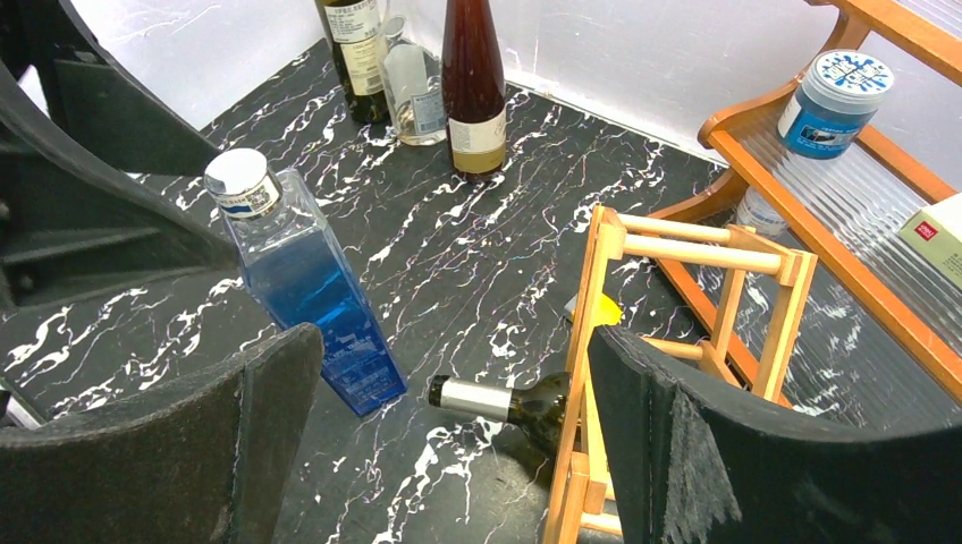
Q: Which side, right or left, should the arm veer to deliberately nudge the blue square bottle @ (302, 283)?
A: Left
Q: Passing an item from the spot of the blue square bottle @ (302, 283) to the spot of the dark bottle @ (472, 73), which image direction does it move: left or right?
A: Right
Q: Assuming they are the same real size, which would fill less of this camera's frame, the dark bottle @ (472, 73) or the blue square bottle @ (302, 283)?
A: The dark bottle
